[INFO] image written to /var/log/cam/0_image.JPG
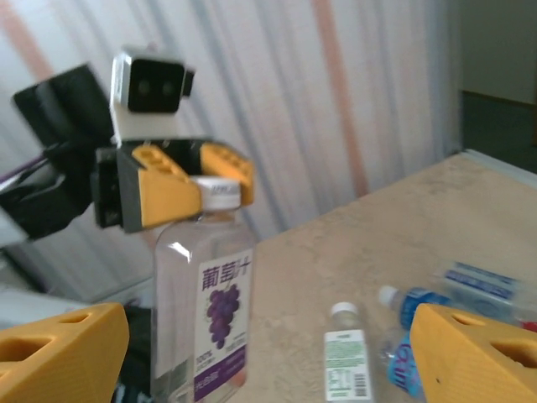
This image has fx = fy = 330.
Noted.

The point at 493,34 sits 2.33 m from the camera.
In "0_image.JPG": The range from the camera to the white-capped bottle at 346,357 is 0.43 m.
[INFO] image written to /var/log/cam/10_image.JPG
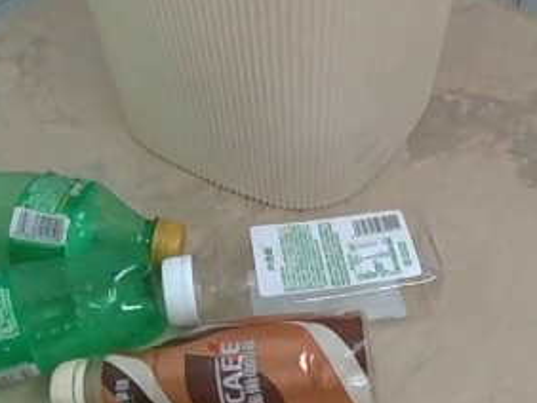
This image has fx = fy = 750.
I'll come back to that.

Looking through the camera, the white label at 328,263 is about 0.42 m away.
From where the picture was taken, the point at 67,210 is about 0.44 m away.
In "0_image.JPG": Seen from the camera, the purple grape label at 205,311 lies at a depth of 0.21 m.
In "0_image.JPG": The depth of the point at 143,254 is 0.78 m.
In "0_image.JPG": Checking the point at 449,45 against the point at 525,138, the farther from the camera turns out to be the point at 525,138.
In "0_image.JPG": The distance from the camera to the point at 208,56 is 0.63 m.
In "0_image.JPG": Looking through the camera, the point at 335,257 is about 0.64 m away.
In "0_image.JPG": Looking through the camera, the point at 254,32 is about 0.63 m away.
